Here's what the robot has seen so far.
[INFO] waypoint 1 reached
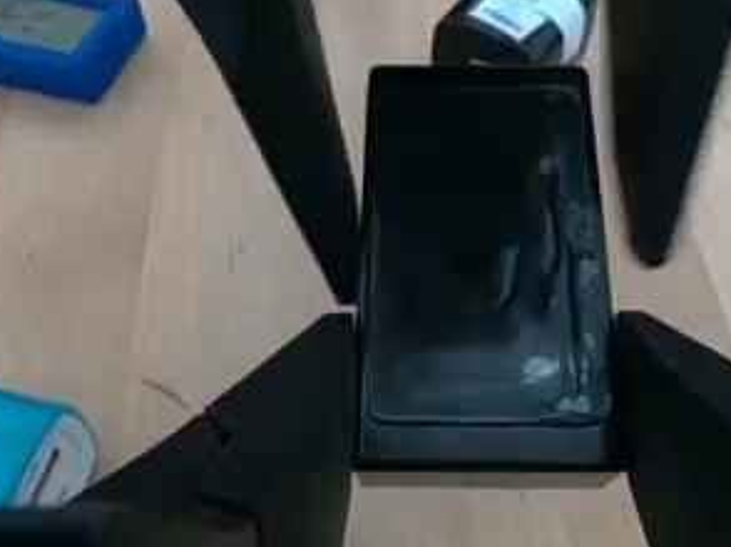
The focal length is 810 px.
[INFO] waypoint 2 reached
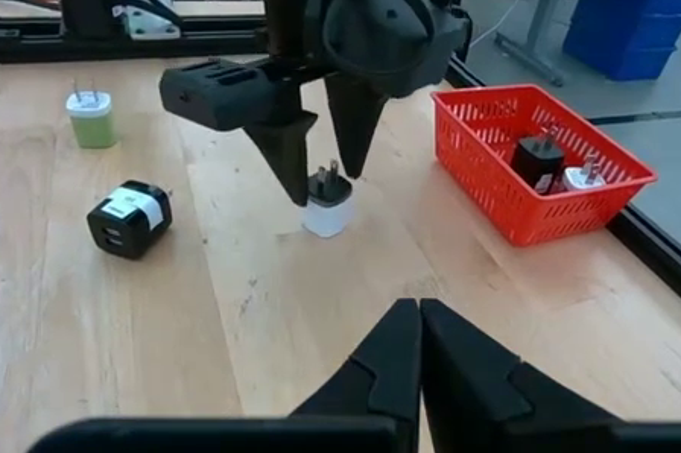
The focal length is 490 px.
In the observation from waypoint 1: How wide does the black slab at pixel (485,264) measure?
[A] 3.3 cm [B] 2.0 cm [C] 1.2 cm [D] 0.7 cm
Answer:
A
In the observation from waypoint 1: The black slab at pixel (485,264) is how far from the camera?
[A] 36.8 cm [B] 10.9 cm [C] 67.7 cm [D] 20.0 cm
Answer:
B
